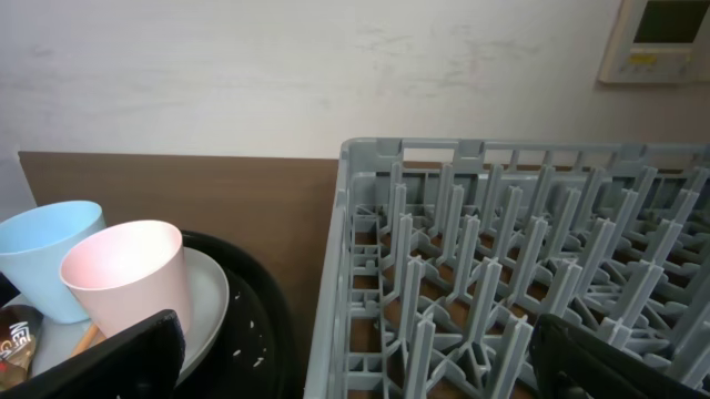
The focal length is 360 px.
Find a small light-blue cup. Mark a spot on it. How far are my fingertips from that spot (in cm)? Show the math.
Where the fingertips would meet: at (351, 330), depth: about 9.5 cm
Small light-blue cup: at (40, 233), depth: about 30.2 cm
Ahead = object depth - fingertip depth = 30.2 - 9.5 = 20.7 cm
Right of the fingertips: about -26.4 cm
Down from the fingertips: about -0.5 cm
Straight-line distance = sqrt(ahead^2 + right^2 + down^2) = sqrt(20.7^2 + (-26.4)^2 + (-0.5)^2) = 33.6 cm
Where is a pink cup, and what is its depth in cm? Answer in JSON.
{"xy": [124, 270], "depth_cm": 28.3}
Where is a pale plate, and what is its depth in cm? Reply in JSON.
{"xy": [60, 337], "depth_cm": 28.6}
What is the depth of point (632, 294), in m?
0.287
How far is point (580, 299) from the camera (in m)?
0.316
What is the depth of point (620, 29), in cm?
51.0
